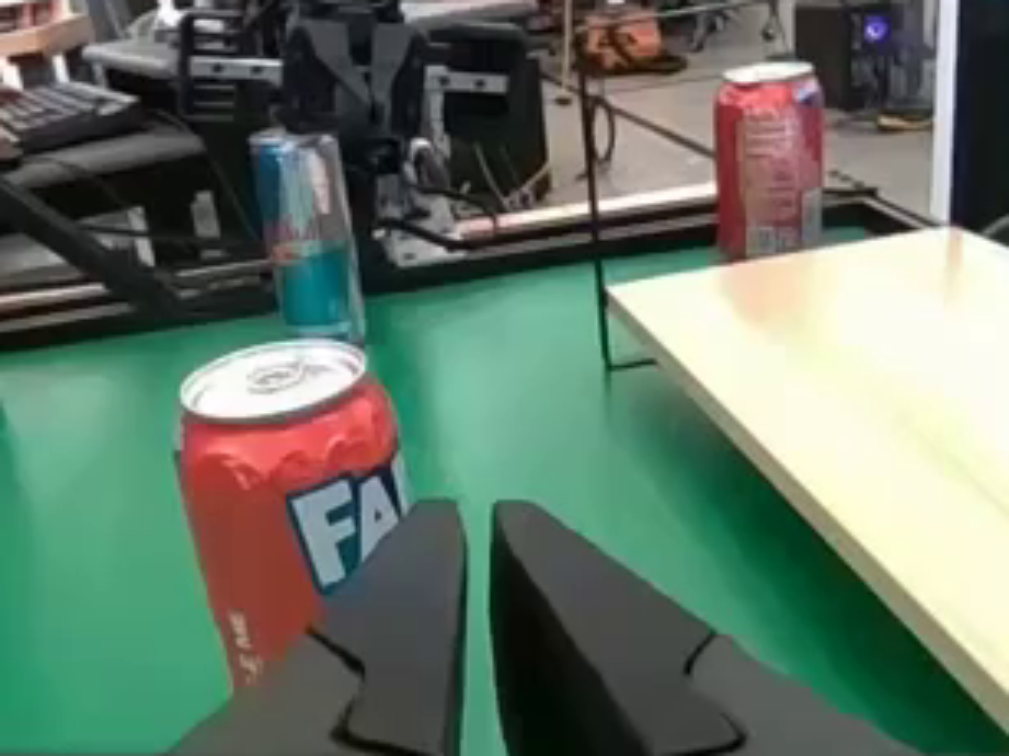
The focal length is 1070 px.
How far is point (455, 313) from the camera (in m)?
0.704
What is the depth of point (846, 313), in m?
0.488
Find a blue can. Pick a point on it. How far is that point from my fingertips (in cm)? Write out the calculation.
Where the fingertips would meet: pixel (482, 551), depth ≈ 10.9 cm
Blue can: pixel (304, 198), depth ≈ 63.4 cm
Forward = object depth − fingertip depth = 63.4 − 10.9 = 52.5 cm
Right of the fingertips ≈ -5.5 cm
Down from the fingertips ≈ -12.0 cm
Total distance = √(forward² + right² + down²) = √(52.5² + (-5.5)² + (-12.0)²) = 54.1 cm
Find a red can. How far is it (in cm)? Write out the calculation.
Pixel: (287, 451)
Edge pixels: (191, 531), (401, 478)
Size in pixels = √((401 − 191)² + (531 − 478)²) = 217 px
Real size ≈ 6.1 cm
Depth = focal length × real size / size in pixels = 1070 × 6.1 / 217 = 30.1 cm
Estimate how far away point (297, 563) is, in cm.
29.1
